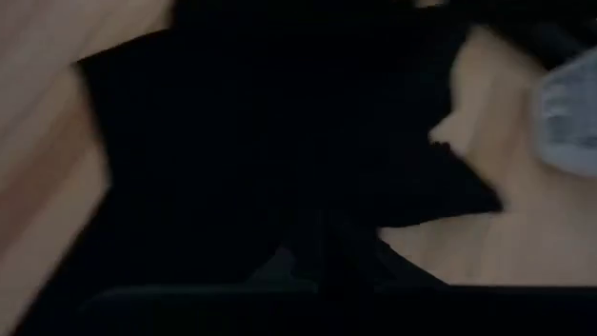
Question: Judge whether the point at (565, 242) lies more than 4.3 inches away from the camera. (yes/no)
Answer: Yes

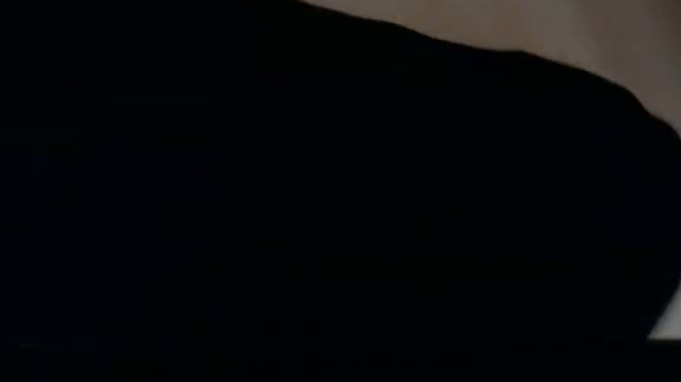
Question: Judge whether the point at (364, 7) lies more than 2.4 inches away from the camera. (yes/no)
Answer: Yes

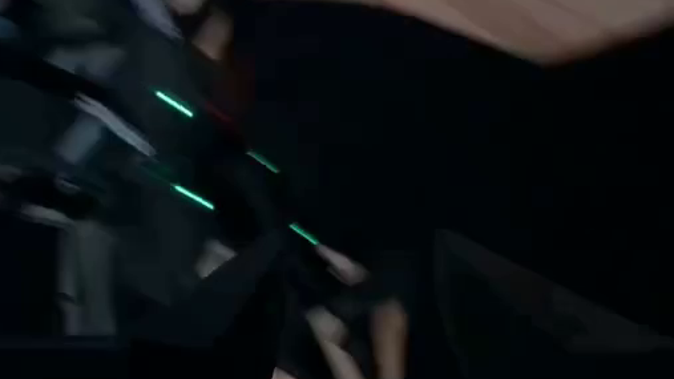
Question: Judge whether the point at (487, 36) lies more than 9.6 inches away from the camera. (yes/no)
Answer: Yes

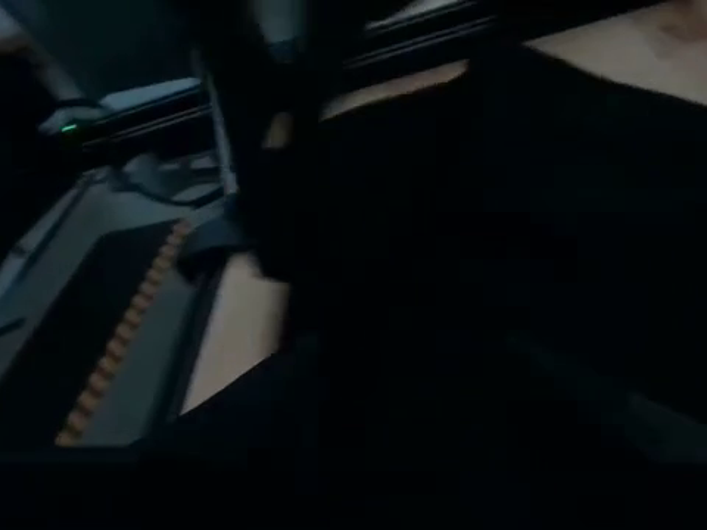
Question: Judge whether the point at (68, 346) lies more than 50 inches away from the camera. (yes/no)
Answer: Yes

